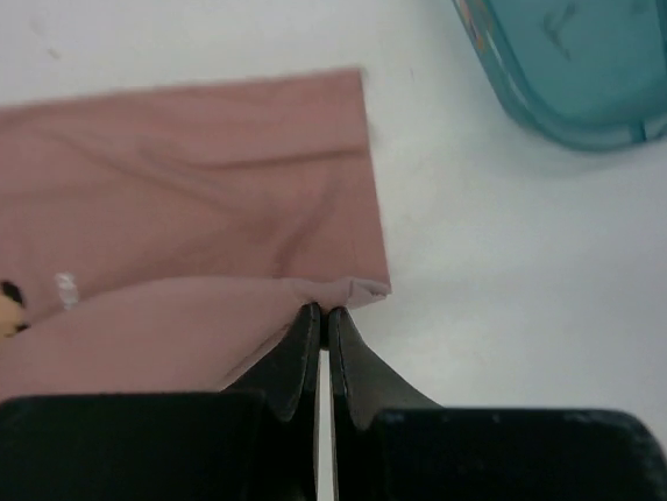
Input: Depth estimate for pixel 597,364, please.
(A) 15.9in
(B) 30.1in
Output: A
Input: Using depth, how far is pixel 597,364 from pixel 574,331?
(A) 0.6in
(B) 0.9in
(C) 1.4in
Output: C
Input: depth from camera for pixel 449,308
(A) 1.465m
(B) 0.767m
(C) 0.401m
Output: C
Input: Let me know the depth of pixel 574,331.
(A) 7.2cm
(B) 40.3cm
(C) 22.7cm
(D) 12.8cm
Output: B
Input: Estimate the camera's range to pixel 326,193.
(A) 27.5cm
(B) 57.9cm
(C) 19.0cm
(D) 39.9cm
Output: D
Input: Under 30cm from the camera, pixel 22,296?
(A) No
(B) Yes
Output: A
